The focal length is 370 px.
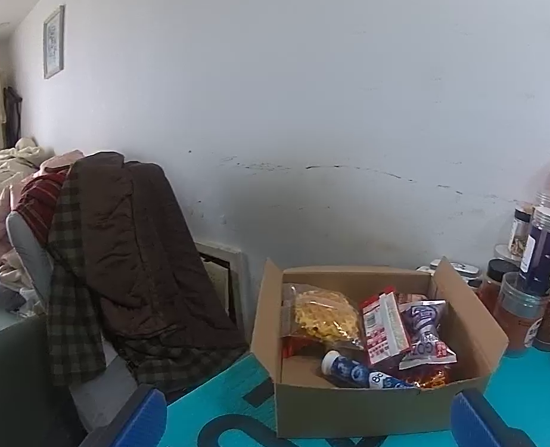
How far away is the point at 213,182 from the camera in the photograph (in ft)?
3.489

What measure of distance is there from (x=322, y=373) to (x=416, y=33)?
63.4 cm

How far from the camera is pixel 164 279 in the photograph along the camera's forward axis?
90.6cm

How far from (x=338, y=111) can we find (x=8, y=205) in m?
1.309

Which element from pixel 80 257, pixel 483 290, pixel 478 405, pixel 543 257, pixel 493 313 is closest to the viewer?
pixel 478 405

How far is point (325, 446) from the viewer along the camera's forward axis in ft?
1.099

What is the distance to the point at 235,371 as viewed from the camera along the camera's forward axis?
0.455 metres

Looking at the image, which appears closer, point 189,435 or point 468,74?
point 189,435

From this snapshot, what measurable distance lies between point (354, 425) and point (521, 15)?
71.6 cm

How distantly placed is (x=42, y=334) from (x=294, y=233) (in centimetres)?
73.8

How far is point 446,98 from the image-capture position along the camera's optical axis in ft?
2.023

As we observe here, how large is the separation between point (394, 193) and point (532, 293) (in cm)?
37.8

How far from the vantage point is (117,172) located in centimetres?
84.1

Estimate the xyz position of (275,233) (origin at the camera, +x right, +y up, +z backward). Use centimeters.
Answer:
(0.2, -2.6, -96.9)

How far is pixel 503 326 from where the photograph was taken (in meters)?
0.446

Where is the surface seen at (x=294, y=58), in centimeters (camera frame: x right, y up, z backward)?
(3.9, 38.9, -79.4)

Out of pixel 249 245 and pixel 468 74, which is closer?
pixel 468 74

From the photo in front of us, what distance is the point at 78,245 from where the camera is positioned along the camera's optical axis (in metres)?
0.713

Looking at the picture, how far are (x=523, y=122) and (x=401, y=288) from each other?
38.5 cm

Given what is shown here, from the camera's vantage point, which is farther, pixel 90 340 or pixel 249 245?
pixel 249 245

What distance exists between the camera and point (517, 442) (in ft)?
0.211

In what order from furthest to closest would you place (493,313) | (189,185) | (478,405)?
(189,185)
(493,313)
(478,405)

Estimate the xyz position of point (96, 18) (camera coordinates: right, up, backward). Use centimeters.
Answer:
(-76.5, 90.8, -125.8)
